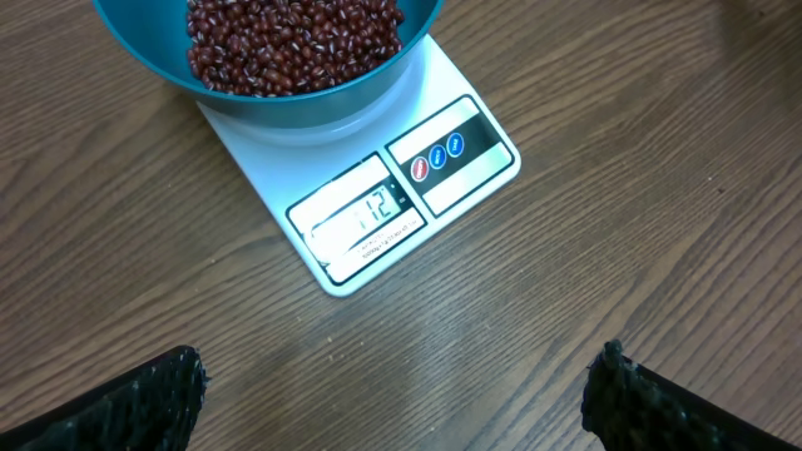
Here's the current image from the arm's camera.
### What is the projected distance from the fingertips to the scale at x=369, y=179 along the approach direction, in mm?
167mm in the pointing direction.

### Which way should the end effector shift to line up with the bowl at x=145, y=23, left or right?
Left!

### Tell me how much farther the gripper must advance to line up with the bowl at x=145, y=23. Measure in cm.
15.6cm ahead.

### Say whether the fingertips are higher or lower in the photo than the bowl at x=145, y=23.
In the photo, the fingertips appear lower than the bowl at x=145, y=23.

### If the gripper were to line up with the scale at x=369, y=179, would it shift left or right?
Left, judging by the image.

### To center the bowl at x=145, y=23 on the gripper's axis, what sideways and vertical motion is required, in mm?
You'd move 129mm left and 75mm up.

